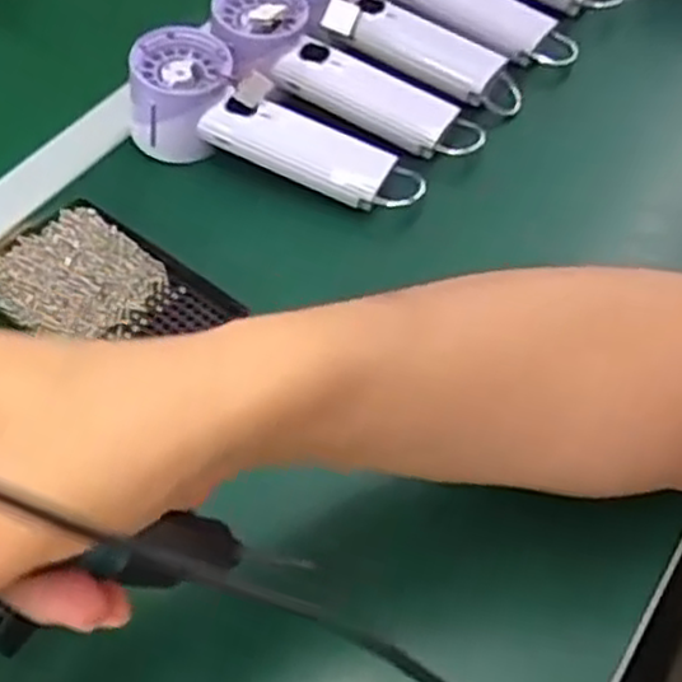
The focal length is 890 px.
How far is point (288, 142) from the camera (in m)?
0.529
